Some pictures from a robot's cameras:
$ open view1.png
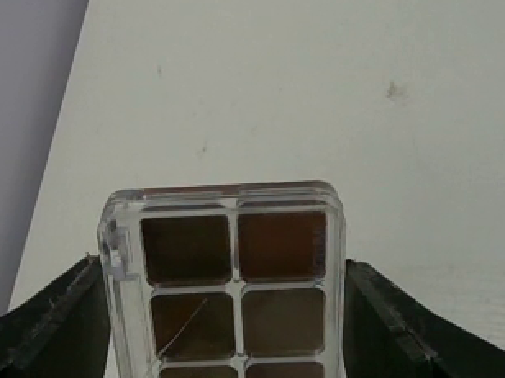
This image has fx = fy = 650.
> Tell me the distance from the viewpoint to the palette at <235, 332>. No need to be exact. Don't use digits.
one hundred fifty-two millimetres
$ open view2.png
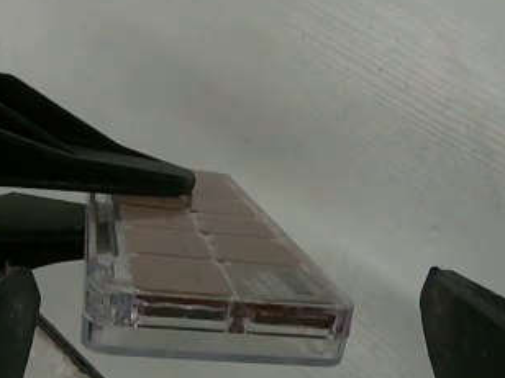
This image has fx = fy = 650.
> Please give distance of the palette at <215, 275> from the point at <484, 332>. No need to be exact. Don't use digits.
forty-nine millimetres
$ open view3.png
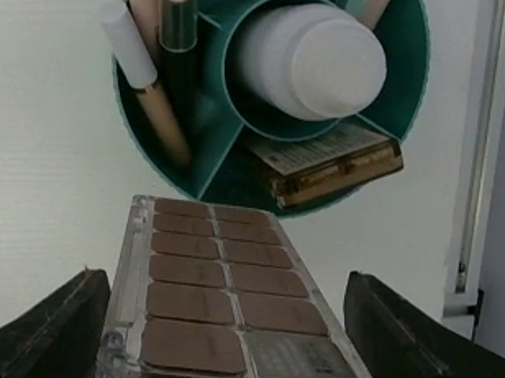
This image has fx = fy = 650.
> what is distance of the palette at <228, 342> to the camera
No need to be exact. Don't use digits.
one hundred twenty-two millimetres
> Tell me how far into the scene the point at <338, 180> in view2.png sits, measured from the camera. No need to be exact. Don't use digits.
three hundred ninety-three millimetres
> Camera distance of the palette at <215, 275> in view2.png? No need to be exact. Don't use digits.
one hundred twenty-five millimetres
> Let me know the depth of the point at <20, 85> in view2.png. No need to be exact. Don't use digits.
two hundred sixteen millimetres
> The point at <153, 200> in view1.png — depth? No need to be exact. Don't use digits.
one hundred thirty-nine millimetres
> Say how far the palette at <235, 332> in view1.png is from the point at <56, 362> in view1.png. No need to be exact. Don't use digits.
fifty-nine millimetres
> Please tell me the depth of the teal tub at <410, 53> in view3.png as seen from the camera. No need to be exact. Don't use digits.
three hundred twenty millimetres
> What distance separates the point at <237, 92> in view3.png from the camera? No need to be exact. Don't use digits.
two hundred eighty-five millimetres
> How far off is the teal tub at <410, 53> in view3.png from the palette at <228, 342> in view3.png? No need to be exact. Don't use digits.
two hundred thirty-five millimetres
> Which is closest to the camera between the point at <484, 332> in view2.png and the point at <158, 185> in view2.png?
the point at <484, 332> in view2.png
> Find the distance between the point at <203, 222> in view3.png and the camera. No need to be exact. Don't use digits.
one hundred eighty-nine millimetres
